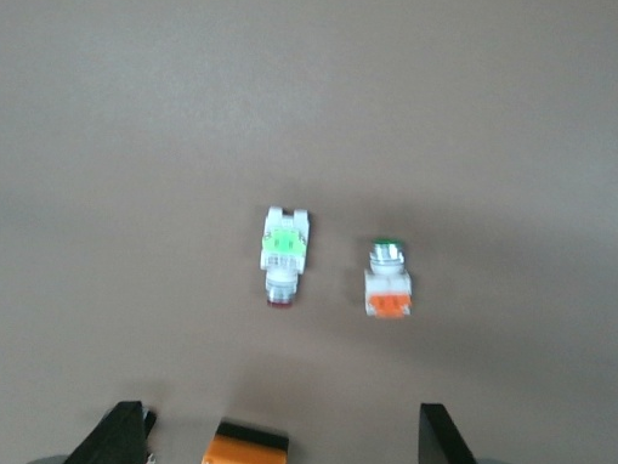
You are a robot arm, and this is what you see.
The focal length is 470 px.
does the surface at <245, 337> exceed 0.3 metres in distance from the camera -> Yes.
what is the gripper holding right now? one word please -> nothing
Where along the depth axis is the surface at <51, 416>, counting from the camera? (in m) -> 0.461 metres.
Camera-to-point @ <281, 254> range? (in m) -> 0.397 metres.
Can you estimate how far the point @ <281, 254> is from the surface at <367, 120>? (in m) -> 0.134 metres.
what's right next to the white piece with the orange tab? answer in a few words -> a white piece with a green tab
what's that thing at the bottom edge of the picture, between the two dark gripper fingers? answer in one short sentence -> it's an orange object with a black top edge, only partly in view.
